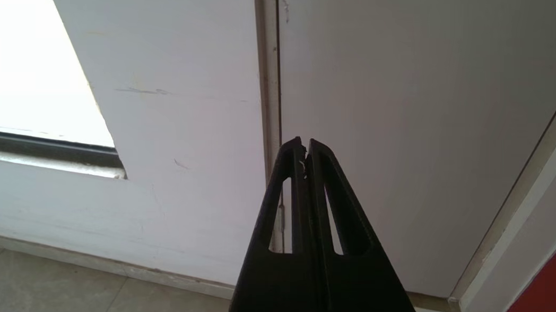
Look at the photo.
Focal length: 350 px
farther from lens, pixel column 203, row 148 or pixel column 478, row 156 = pixel column 203, row 148
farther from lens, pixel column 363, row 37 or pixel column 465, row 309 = pixel column 465, row 309
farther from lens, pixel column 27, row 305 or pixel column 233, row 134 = pixel column 27, row 305
